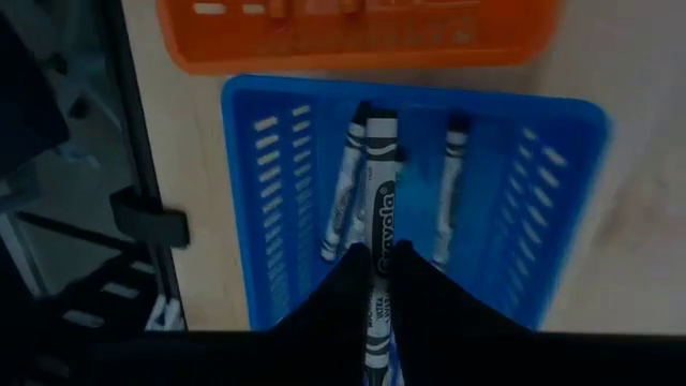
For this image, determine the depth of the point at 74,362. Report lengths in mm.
322 millimetres
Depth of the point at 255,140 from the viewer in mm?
130 millimetres
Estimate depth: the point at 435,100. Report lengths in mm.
95 millimetres
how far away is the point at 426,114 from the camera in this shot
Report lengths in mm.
151 millimetres
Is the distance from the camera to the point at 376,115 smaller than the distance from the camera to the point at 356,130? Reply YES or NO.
YES
